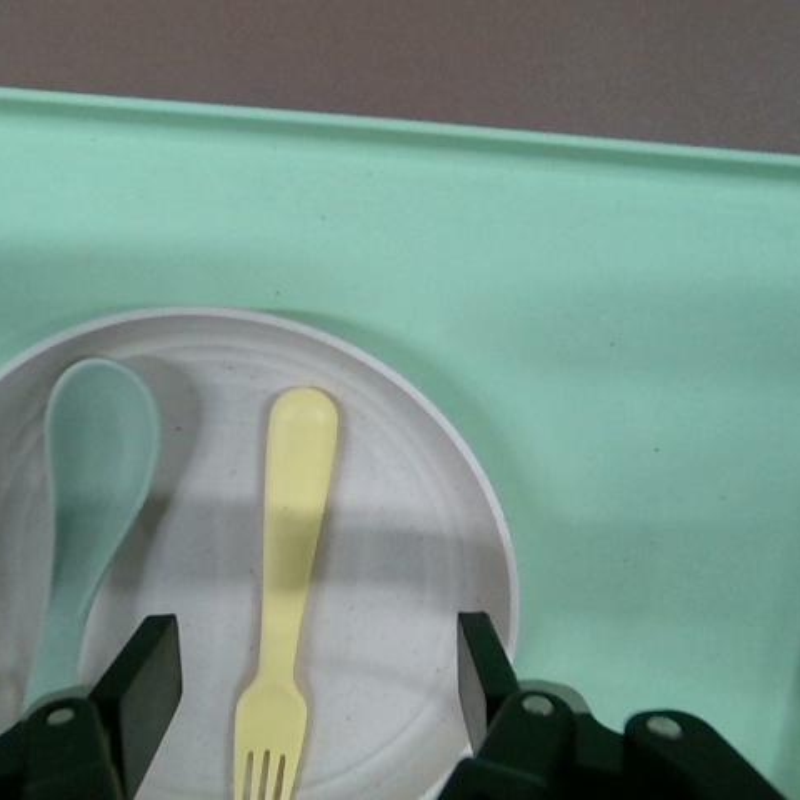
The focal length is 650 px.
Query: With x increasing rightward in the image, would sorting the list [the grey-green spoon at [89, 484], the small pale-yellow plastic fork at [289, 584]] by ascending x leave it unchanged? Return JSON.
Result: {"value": "yes"}
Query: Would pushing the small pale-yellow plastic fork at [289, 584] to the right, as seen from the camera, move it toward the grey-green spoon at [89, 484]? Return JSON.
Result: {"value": "no"}
